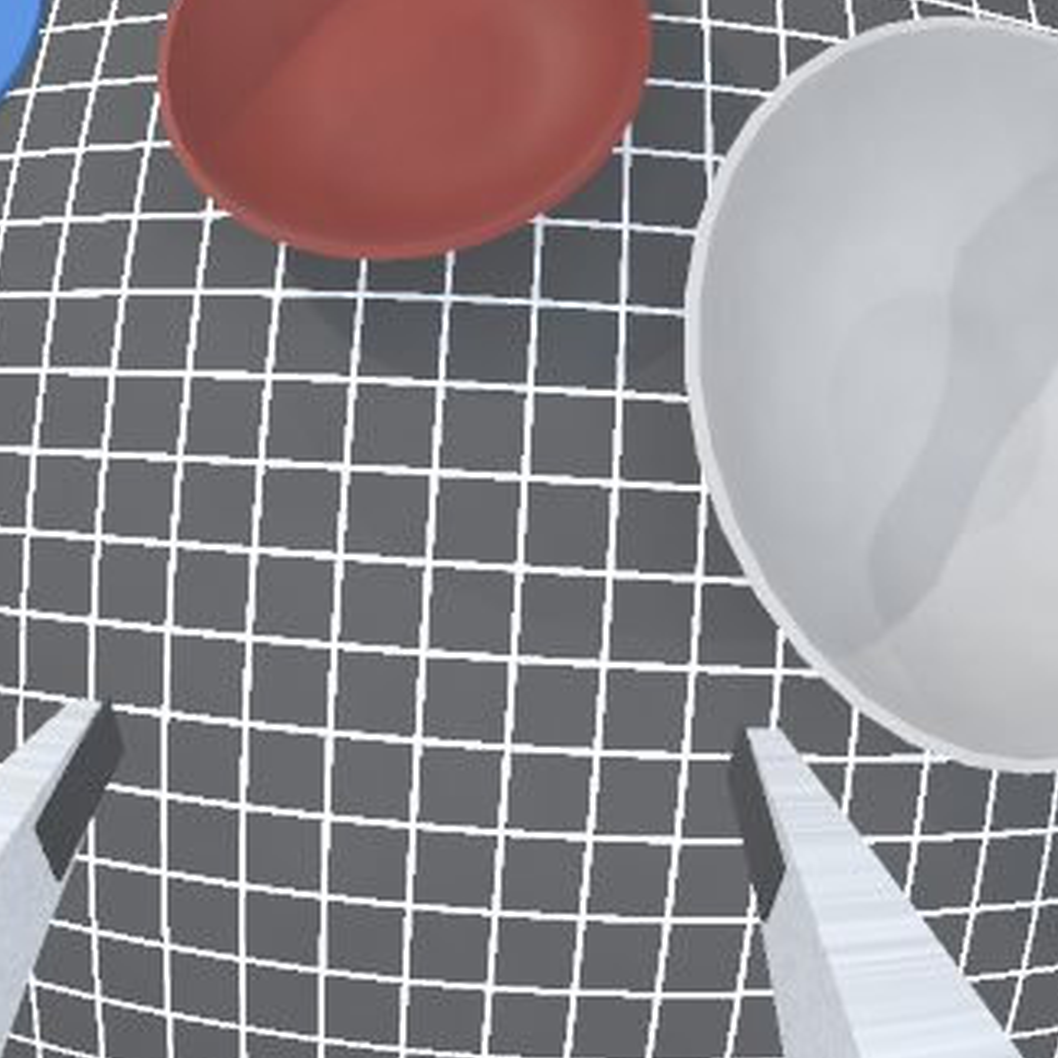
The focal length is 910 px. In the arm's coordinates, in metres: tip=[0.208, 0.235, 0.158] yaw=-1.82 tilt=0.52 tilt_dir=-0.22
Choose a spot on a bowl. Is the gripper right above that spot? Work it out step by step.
Bowl: at (997, 391)
Spot straight below the gripper: (472, 645)
Offset right in the picture ~ 0.150 m
Offset up in the picture ~ 0.073 m
Picture right, in the arm's axes = (cos(yaw), sin(yaw)) = (cos(-1.82), sin(-1.82)) = (-0.247, -0.969)
Picture up, in the arm's axes = (-sin(yaw), cos(yaw)) = (0.969, -0.247)
Move = offset right * picture right + offset up * picture up = 0.150 * (-0.247, -0.969) + 0.073 * (0.969, -0.247) = (0.034, -0.163) m
New position = tip + move = (0.208, 0.235) + (0.034, -0.163) = (0.242, 0.072) m
Length of the move = sqrt(0.034**2 + (-0.163)**2) = 0.167 m
Lined up (within 0.02 m)? 0.167 >= 0.02, so no
